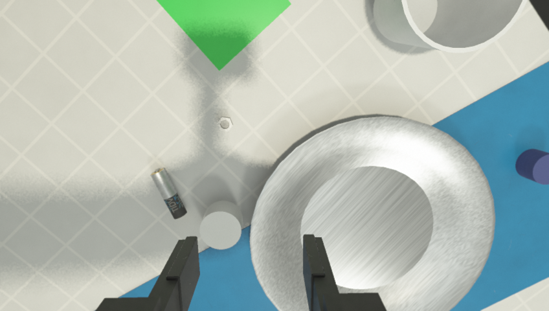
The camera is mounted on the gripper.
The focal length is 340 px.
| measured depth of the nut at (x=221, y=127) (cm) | 32 |
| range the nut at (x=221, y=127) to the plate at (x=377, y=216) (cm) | 18 |
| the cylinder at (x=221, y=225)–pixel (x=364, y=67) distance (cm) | 20 |
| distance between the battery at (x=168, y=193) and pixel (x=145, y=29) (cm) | 15 |
